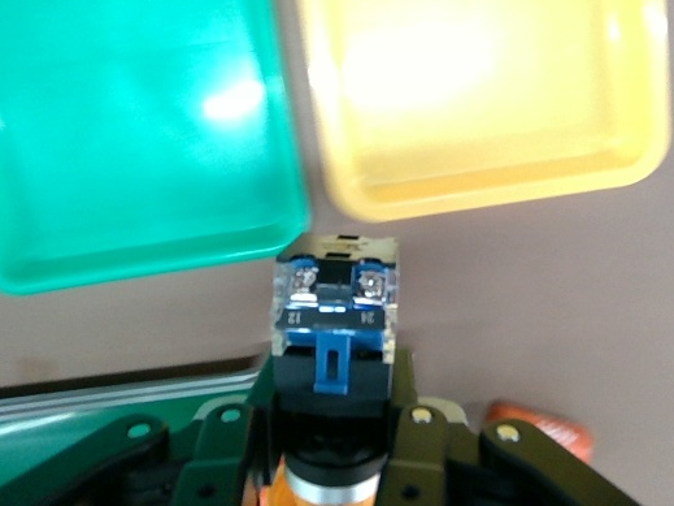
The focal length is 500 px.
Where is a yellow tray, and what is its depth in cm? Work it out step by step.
Location: (486, 17)
Endpoints: (307, 52), (665, 36)
Size in the image = sqrt((665 - 307)**2 + (52 - 36)**2) = 358 px
Physical size ~ 26.9 cm
Depth = focal length * physical size / size in the image = 500 * 26.9 / 358 = 37.6 cm
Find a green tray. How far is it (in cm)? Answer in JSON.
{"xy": [126, 138], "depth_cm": 39.0}
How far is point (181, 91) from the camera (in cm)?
38.7
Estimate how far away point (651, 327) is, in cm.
44.0
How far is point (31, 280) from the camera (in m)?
0.380
